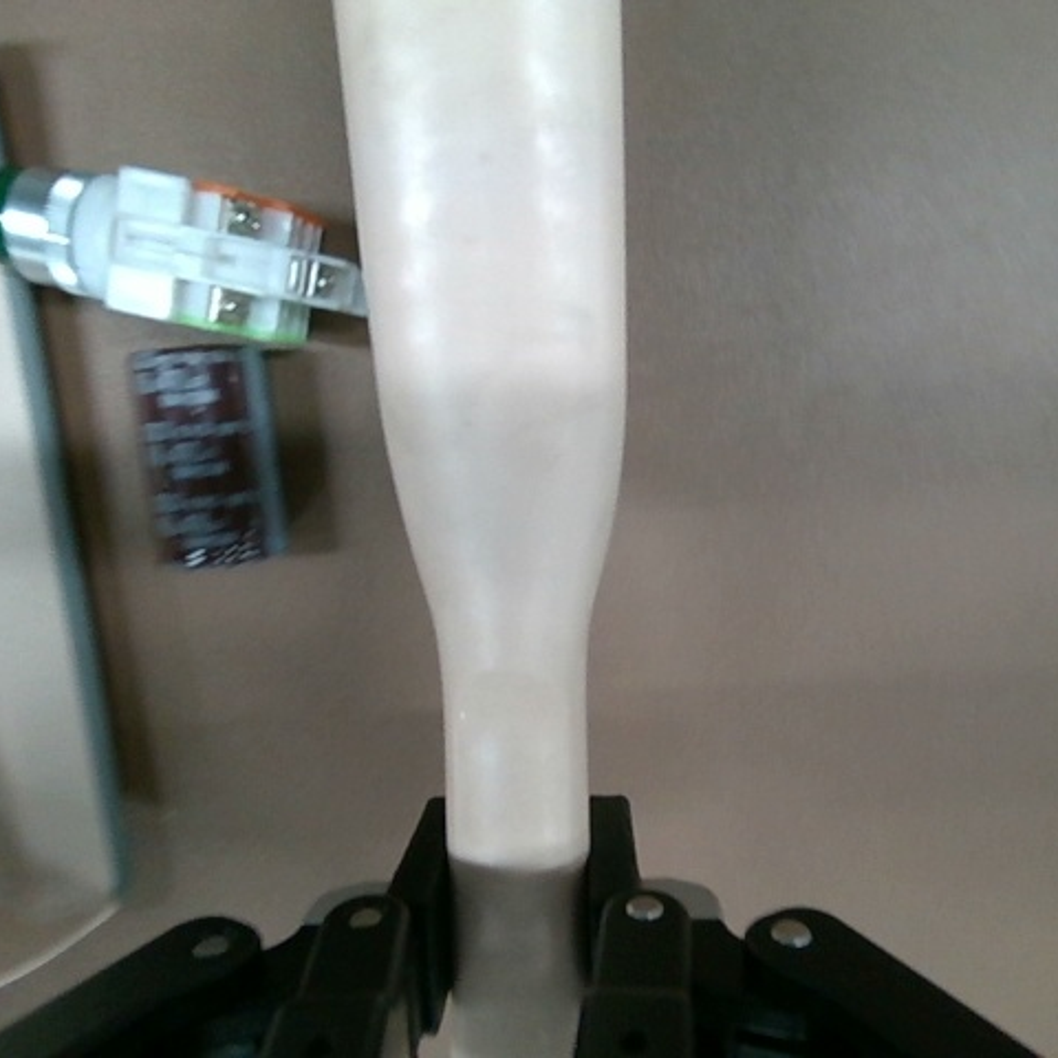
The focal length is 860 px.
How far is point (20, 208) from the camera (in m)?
0.181
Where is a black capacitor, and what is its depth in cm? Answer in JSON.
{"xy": [203, 395], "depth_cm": 19.8}
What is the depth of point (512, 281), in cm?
12.0
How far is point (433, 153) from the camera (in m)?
0.116
